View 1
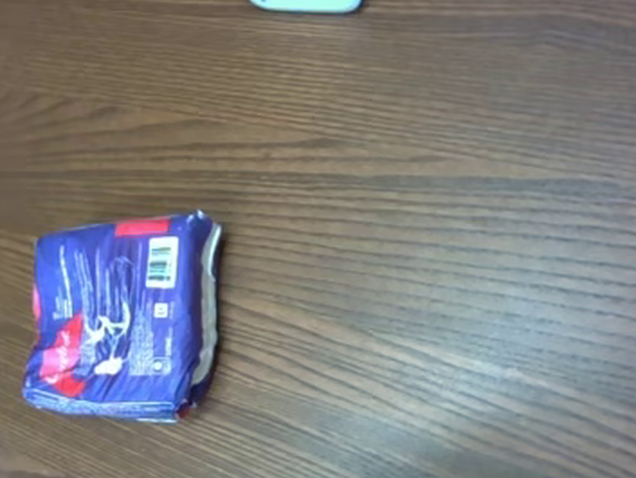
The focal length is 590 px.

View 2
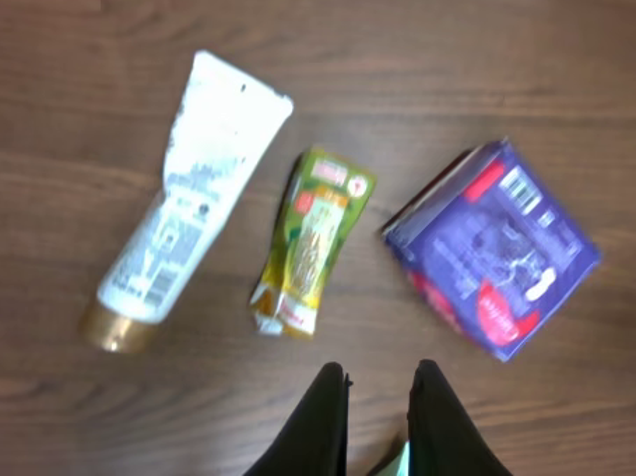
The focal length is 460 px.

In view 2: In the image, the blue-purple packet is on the right.
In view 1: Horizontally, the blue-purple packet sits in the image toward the left.
